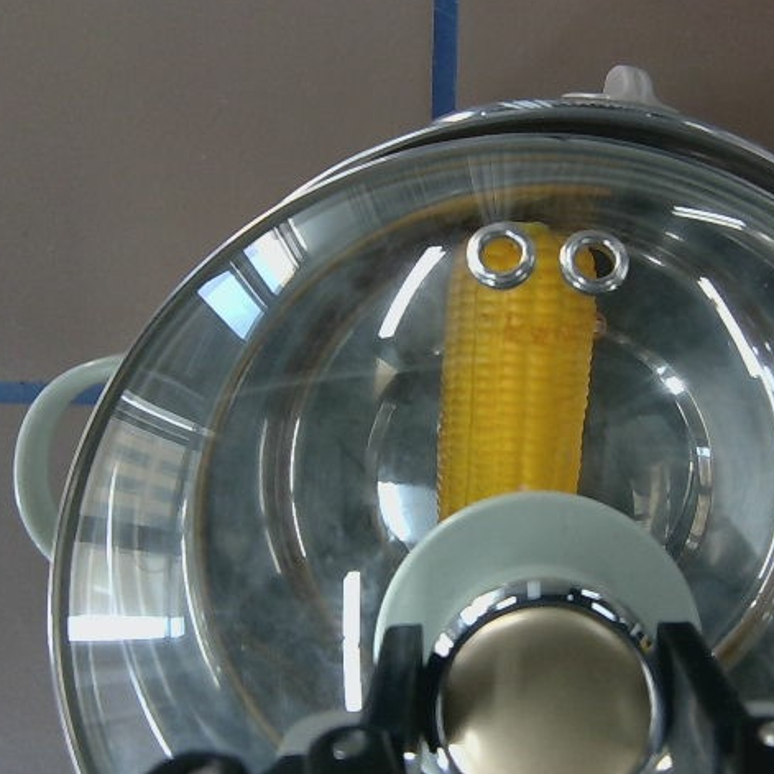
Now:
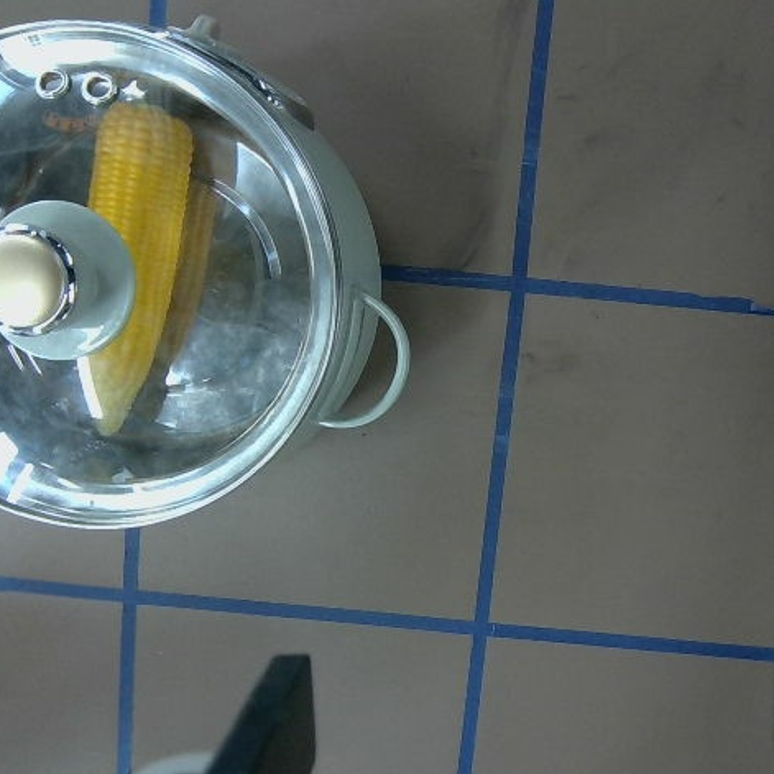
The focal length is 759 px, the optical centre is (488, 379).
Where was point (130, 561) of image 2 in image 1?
out of view
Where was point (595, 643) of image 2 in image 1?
out of view
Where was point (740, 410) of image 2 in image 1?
out of view
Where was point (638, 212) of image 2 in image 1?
out of view
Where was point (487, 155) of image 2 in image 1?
out of view
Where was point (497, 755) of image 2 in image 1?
out of view
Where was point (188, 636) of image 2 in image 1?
out of view
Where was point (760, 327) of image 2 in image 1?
out of view
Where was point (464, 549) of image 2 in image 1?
out of view
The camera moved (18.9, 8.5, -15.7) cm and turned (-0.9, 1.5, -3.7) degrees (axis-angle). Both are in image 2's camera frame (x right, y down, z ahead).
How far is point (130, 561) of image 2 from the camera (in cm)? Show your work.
Same point in image 1: out of view, so can't triangulate
Depth by eye: about 51.7 cm
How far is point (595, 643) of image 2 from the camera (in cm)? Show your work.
Same point in image 1: out of view, so can't triangulate
Depth by eye: about 52.3 cm
